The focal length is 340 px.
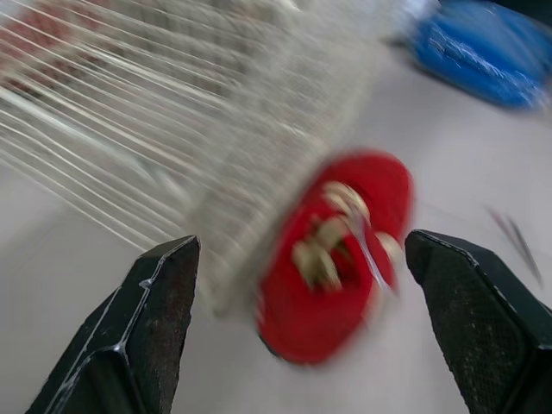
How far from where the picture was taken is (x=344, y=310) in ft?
0.542

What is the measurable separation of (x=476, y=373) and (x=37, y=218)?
257 mm

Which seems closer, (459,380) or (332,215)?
(459,380)

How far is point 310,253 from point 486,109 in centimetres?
31.2

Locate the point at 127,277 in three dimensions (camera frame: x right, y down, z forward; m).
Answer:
(-0.031, 0.014, 0.071)

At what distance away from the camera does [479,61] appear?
36.1cm

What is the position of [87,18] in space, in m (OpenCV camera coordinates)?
(-0.167, -0.169, 0.297)

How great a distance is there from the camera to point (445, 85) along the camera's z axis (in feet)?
1.278

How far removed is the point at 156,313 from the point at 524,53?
46.4cm

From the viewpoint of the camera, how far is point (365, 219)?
0.180 meters

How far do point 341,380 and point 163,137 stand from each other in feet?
0.754

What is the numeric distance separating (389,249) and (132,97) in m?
0.272

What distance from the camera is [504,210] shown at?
265 mm

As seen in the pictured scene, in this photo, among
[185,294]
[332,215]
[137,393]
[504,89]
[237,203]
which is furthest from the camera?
[504,89]

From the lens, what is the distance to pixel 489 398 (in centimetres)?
6.5

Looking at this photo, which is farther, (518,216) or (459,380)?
(518,216)

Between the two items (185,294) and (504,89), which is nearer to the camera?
(185,294)

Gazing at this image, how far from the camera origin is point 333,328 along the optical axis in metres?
0.170

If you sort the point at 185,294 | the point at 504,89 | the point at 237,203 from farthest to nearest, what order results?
1. the point at 504,89
2. the point at 237,203
3. the point at 185,294

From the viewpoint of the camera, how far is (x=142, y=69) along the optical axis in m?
0.343

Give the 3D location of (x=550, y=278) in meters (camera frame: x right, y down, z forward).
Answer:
(0.187, 0.047, 0.226)

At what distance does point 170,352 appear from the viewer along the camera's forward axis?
0.246 feet

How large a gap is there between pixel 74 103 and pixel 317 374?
307mm
